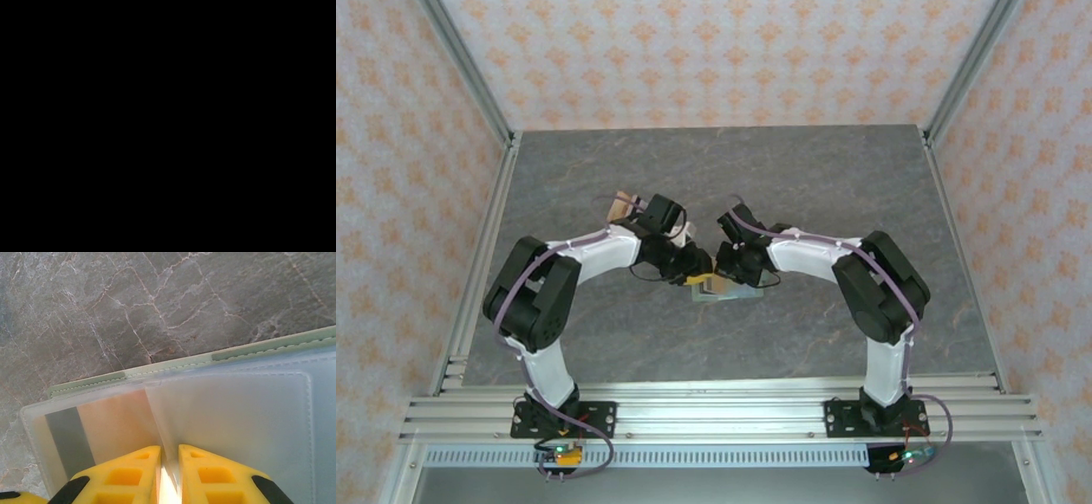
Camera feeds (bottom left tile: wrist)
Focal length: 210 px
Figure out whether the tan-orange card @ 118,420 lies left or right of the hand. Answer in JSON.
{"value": "left"}
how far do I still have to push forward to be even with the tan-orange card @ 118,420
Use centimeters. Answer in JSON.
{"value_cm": 0.9}
